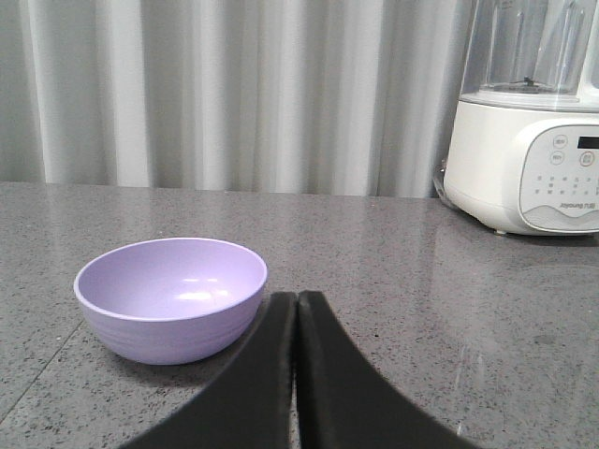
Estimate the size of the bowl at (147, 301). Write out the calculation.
Real size ~ 11.7 cm
Opposite edges: (79, 301), (260, 301)
Size in the image = 260 - 79 = 181 px
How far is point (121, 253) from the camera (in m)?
0.379
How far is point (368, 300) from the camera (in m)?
0.437
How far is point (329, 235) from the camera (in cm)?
59.8
